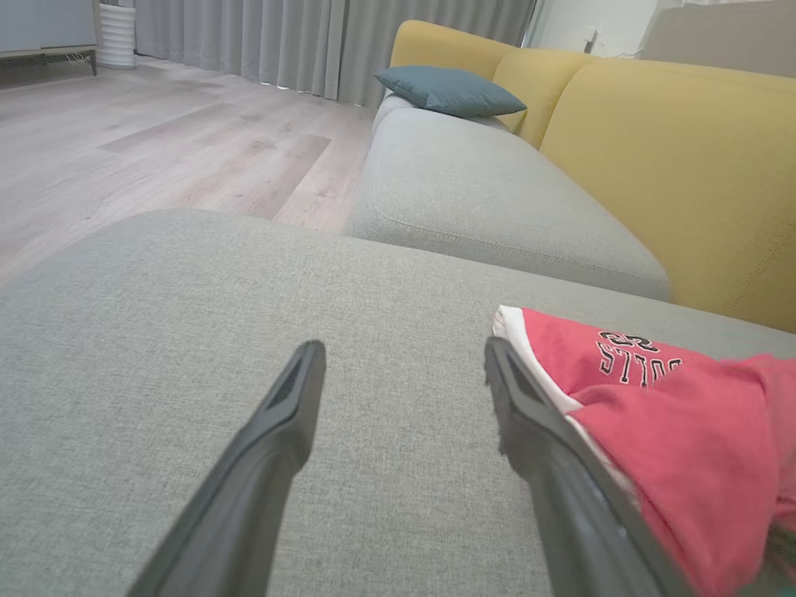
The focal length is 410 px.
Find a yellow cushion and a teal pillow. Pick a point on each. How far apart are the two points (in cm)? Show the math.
Yellow cushion: pixel (757, 171), depth ≈ 61.2 cm
Teal pillow: pixel (452, 92), depth ≈ 154.2 cm
Offset in the image plane ≈ 72.9 cm
Depth offset = 154.2 - 61.2 = 93.0 cm
Straight-line distance = √(offset in the image plane² + depth offset²) = √(72.9² + 93.0²) = 118.2 cm
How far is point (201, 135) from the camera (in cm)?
181.7
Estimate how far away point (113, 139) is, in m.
1.544
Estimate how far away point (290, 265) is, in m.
0.360
